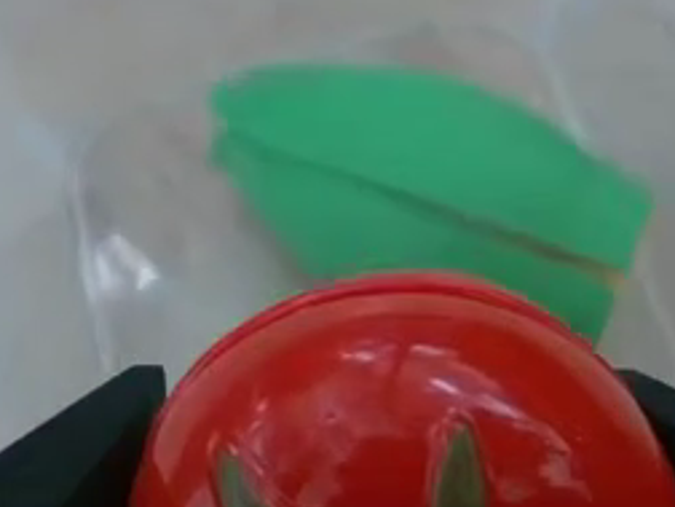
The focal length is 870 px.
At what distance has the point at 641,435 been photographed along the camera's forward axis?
77 mm

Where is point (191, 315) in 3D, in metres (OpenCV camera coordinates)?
(-0.033, 0.014, 0.195)

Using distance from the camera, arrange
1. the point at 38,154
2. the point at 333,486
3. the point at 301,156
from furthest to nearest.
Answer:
the point at 38,154, the point at 301,156, the point at 333,486

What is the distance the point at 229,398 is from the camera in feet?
0.25

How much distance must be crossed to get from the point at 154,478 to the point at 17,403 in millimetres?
127

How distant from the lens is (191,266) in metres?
0.20

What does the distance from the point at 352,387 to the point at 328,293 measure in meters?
0.01

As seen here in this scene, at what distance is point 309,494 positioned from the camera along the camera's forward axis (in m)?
0.07

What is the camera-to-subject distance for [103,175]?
21.0cm

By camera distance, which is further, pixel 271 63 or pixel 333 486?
pixel 271 63

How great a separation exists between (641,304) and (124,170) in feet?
0.41

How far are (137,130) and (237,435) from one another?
15.5 cm

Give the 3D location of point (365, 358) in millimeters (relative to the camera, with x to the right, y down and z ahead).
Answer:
(2, 9, 75)

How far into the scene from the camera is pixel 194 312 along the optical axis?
195 mm

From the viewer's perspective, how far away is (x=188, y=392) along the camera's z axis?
8.0cm

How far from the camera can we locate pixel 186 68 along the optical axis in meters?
0.22

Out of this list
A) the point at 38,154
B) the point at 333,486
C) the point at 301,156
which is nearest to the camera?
the point at 333,486

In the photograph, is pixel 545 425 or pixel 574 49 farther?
pixel 574 49

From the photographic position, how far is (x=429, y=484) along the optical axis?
68mm

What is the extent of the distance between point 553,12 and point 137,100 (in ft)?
0.35

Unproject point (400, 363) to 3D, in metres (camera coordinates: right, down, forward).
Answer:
(0.005, 0.009, 0.074)

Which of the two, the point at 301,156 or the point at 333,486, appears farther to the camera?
the point at 301,156

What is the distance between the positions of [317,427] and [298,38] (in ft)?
0.54
